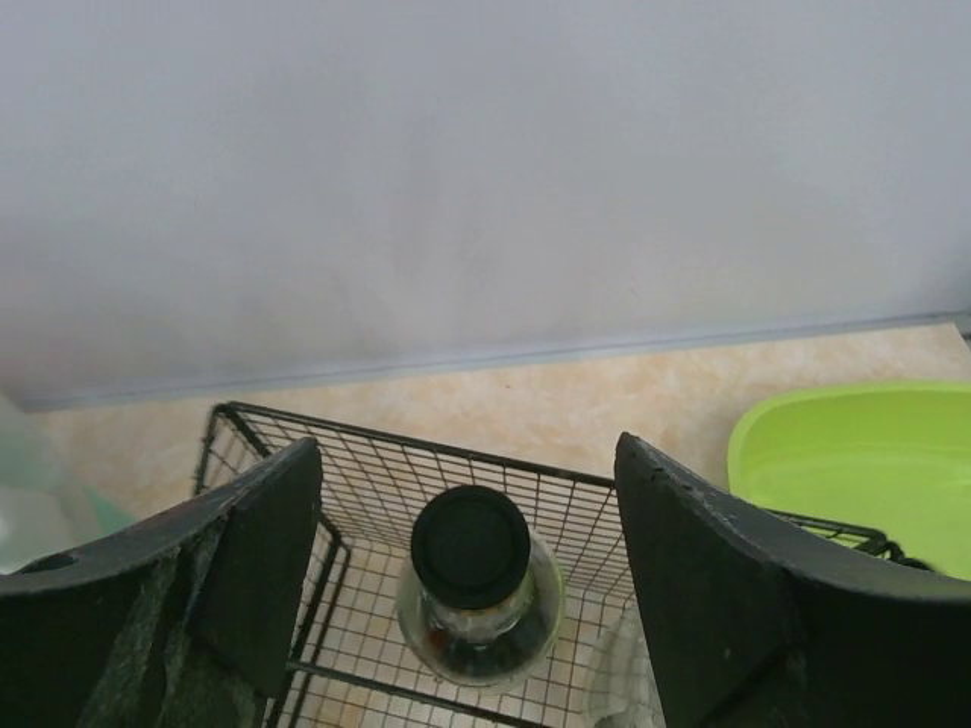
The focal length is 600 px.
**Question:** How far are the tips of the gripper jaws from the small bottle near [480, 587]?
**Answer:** 3.4 cm.

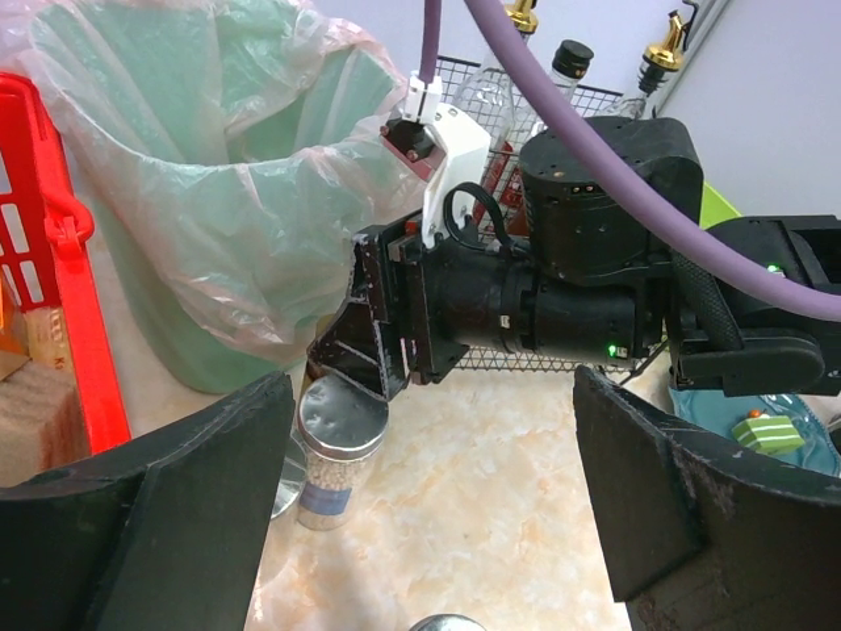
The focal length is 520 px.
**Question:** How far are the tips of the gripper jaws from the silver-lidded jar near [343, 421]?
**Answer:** 18.3 cm.

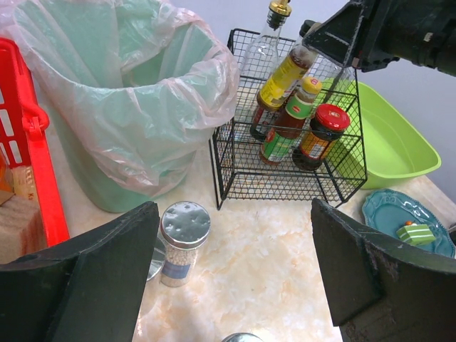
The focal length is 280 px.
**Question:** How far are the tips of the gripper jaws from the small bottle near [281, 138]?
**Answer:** 38.7 cm.

